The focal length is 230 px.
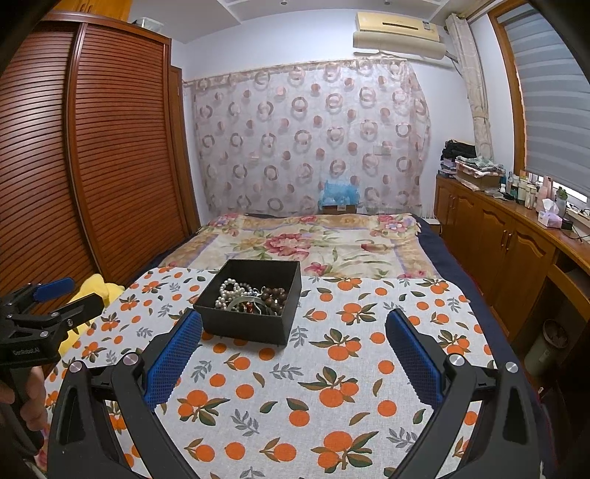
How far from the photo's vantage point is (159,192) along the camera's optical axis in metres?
1.118

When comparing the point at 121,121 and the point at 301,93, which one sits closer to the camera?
the point at 121,121

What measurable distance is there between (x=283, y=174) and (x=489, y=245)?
1.845m

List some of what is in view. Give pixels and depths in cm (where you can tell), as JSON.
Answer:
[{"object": "box", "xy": [251, 299], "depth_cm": 34.6}, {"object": "wooden cabinet", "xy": [502, 235]}, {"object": "flowered bedspread", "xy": [306, 243], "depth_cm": 120.8}]

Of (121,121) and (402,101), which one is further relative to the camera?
(402,101)

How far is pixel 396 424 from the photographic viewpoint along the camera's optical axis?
16.3cm

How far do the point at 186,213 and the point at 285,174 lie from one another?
1.056 m

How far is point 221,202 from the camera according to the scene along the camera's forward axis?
7.552 feet

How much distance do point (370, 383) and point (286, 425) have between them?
0.105 meters

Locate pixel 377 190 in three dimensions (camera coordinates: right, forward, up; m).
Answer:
(0.786, 1.993, 0.546)

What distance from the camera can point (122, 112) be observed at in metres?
0.725

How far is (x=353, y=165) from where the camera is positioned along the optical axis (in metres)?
1.968

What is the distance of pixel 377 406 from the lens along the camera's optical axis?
0.188 metres

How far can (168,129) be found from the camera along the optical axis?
1.097 m

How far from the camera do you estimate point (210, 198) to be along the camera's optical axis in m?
2.303

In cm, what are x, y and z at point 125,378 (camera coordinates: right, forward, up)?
(-5.7, 5.2, -4.4)

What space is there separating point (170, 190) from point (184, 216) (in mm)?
216

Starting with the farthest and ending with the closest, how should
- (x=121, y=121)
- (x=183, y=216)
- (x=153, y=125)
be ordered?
(x=183, y=216) > (x=153, y=125) > (x=121, y=121)
